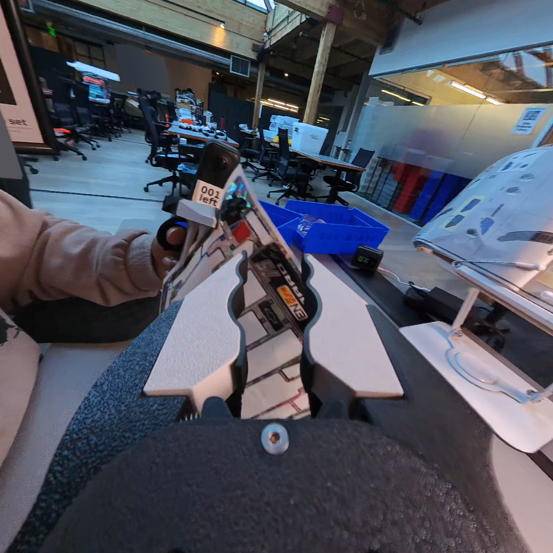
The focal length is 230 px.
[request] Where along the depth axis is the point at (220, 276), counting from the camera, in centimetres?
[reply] 10.8 centimetres or so.
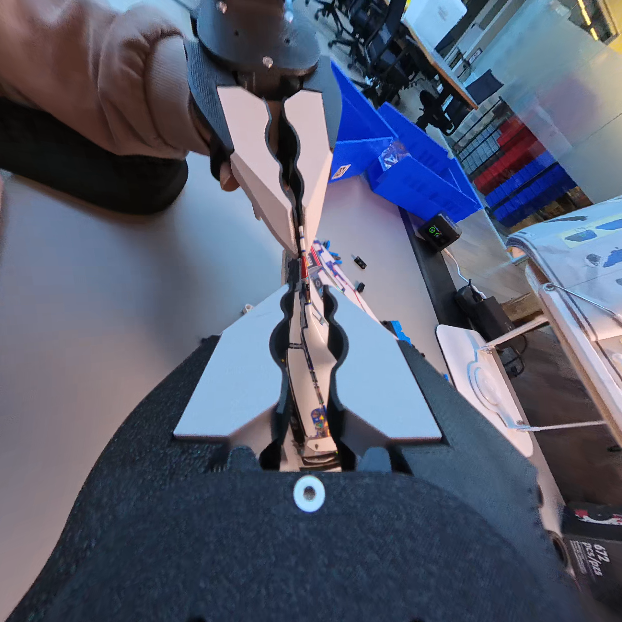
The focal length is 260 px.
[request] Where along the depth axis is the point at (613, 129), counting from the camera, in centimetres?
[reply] 293.2 centimetres or so.
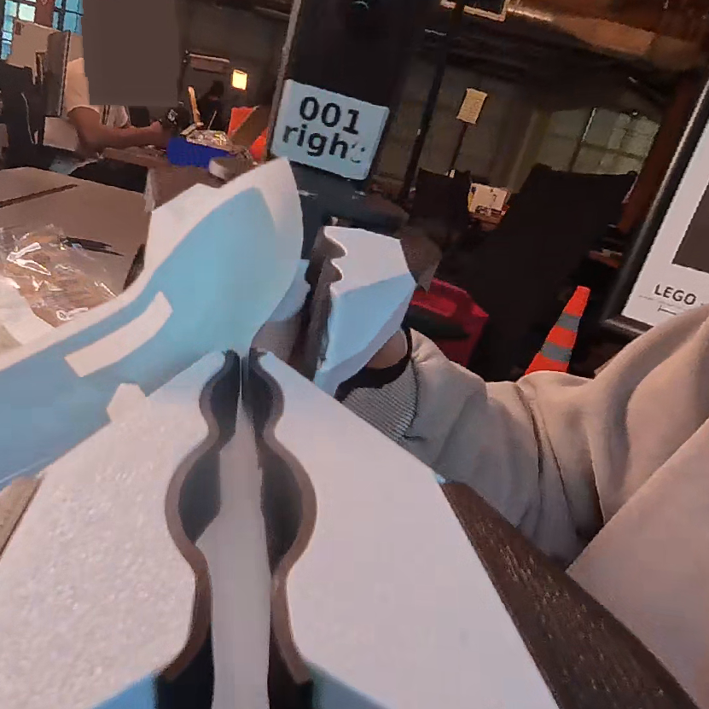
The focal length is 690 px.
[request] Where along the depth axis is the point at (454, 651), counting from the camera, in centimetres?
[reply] 7.2 centimetres or so.
